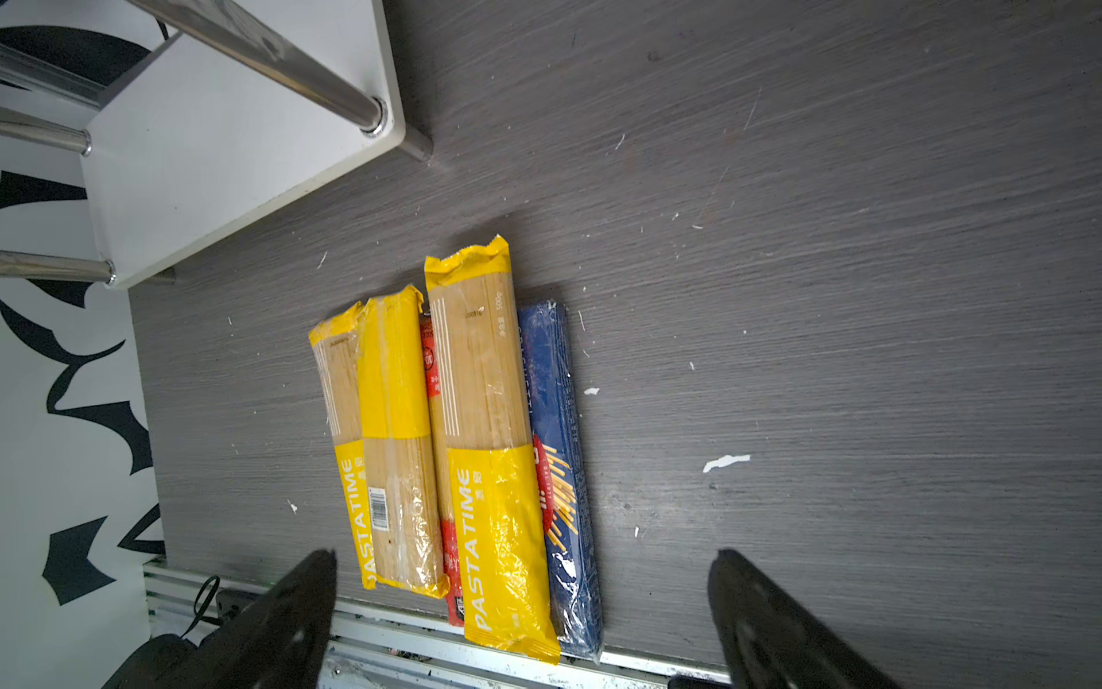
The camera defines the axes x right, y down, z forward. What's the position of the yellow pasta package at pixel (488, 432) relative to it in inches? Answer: (-1.4, 2.5, 12.1)
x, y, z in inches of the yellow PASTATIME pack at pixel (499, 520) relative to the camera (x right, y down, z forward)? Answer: (-1.1, 5.0, 12.0)
